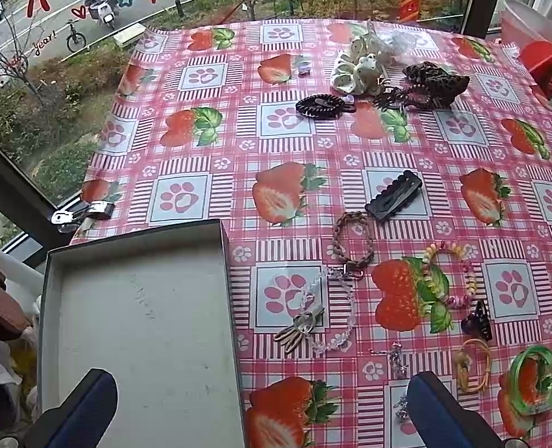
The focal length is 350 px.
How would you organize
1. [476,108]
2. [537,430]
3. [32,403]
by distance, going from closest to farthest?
[537,430]
[476,108]
[32,403]

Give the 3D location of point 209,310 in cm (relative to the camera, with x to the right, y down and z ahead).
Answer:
(-6.6, 8.5, 33.2)

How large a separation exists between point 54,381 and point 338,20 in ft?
2.45

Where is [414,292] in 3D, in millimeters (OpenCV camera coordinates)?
(143, 67, 333)

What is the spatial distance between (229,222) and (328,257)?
0.12m

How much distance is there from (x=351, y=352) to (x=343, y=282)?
71 mm

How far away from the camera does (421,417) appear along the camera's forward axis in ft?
0.30

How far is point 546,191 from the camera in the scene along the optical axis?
39.0 cm

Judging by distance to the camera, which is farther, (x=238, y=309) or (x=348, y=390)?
(x=238, y=309)

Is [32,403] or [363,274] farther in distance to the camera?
[32,403]

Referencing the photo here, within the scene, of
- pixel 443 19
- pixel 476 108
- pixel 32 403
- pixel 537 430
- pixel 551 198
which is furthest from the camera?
pixel 443 19

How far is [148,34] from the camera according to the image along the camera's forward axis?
58.7 cm

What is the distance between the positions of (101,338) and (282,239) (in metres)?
0.22

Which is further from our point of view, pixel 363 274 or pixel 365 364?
pixel 363 274

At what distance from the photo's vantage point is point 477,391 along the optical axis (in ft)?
0.91

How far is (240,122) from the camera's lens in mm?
464

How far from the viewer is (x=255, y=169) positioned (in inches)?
16.57

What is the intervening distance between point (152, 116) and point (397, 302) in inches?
16.76

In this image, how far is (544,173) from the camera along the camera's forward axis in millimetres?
406

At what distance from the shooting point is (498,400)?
269mm

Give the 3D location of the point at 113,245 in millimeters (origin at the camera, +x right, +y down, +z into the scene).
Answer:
(-179, 20, 354)

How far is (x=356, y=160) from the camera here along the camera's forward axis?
0.42 meters

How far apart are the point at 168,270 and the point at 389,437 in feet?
0.92
